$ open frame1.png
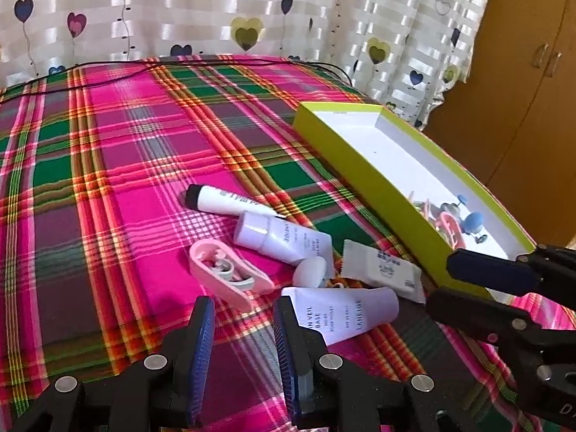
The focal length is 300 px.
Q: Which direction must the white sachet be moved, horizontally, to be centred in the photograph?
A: Left
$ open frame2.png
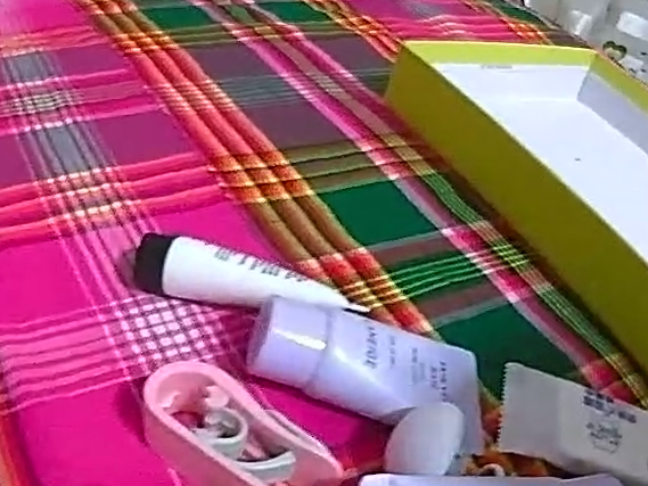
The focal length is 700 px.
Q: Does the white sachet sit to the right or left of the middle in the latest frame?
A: Right
